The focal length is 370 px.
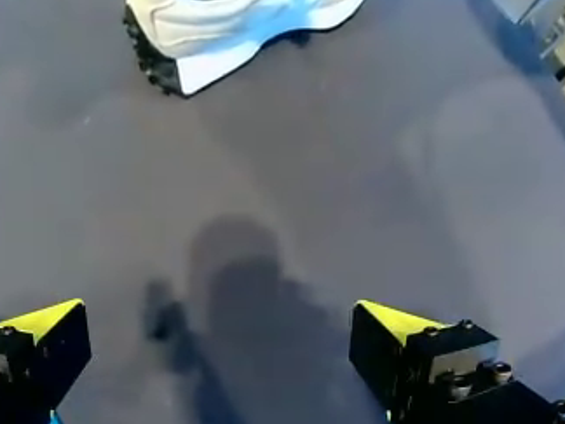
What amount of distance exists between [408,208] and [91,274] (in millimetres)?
264

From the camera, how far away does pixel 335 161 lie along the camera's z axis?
30.1 centimetres

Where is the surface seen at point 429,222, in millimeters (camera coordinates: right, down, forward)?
(126, 11, 298)

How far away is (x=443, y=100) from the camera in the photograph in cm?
32.4

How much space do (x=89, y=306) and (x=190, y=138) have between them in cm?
16.1

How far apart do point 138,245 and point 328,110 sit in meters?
0.194

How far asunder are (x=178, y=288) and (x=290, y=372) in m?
0.107

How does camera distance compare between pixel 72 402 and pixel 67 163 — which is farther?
pixel 67 163

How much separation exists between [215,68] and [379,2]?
203mm

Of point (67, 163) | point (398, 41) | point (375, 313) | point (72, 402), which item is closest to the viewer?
point (375, 313)

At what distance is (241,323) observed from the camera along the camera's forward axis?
268 millimetres

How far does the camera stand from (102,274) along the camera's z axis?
26.3 cm

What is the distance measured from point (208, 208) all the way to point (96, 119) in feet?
0.428

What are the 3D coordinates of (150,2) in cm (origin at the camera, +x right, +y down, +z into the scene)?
(-8.5, -14.0, 20.7)

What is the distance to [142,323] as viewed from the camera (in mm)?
260

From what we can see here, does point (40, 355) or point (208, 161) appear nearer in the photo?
point (40, 355)

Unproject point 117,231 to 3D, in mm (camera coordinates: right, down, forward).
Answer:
(-129, 17, 271)

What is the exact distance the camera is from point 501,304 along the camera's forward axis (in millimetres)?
291

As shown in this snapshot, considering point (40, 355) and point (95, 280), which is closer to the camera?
point (40, 355)

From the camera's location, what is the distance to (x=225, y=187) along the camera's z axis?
0.943ft

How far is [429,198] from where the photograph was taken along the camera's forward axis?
303 millimetres

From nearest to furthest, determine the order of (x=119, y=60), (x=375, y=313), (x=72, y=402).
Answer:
1. (x=375, y=313)
2. (x=72, y=402)
3. (x=119, y=60)

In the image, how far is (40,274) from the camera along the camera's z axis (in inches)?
10.09
